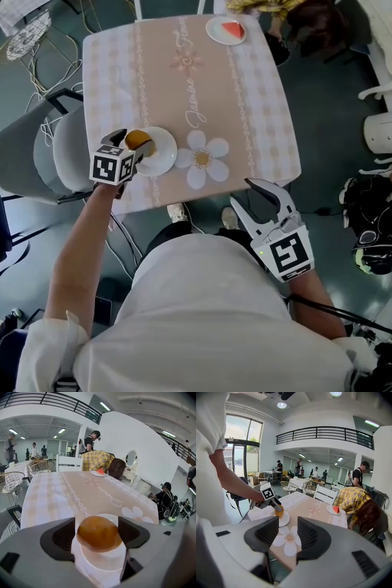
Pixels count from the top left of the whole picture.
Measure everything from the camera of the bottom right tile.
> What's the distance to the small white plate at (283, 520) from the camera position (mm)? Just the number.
367
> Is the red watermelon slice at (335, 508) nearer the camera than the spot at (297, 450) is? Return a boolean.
True
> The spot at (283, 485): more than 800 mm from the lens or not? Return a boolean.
True
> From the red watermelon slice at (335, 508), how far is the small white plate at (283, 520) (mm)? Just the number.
511
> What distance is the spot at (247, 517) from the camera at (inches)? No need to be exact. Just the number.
14
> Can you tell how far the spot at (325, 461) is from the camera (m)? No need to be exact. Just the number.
5.15
